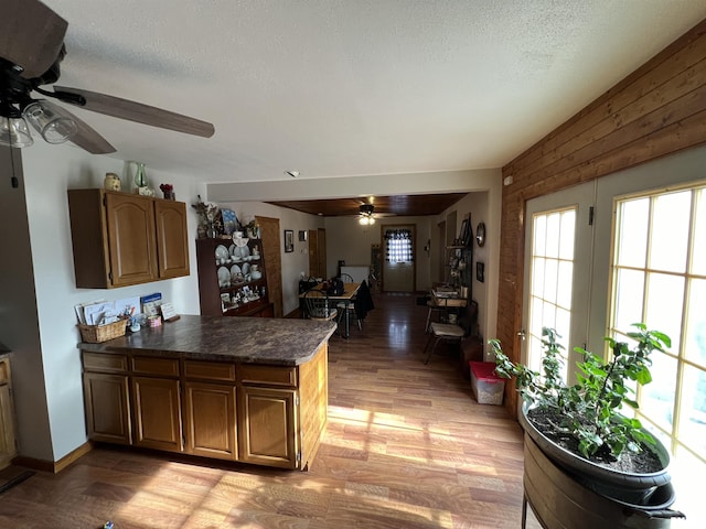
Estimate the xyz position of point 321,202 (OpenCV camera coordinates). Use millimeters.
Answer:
(-573, -1136, 5156)

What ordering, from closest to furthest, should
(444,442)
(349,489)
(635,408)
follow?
(635,408)
(349,489)
(444,442)

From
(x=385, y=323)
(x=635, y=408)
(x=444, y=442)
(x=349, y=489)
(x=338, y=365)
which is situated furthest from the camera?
(x=385, y=323)

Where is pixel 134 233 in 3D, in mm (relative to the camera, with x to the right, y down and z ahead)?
(-1693, -243, 2188)

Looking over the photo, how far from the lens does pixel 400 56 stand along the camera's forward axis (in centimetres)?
112

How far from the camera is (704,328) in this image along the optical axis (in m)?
1.00

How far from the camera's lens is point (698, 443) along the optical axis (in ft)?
3.36

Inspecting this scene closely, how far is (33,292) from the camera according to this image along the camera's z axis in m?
1.86

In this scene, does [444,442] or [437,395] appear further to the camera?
[437,395]

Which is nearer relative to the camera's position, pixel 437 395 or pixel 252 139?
pixel 252 139

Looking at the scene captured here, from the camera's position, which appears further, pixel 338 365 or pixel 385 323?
pixel 385 323

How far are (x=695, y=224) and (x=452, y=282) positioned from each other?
13.0 ft

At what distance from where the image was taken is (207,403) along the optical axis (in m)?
1.97

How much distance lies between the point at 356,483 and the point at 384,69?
2393mm

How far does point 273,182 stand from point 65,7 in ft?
8.36

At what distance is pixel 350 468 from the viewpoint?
201 centimetres

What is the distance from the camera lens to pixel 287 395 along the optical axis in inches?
72.6

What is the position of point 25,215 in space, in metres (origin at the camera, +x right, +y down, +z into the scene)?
(-2.10, -0.32, 1.82)

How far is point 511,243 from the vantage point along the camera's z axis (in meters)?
2.66

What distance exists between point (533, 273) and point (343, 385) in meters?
2.22

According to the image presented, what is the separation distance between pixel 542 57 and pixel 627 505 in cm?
162

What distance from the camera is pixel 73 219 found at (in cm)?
203

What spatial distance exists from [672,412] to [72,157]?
371 centimetres
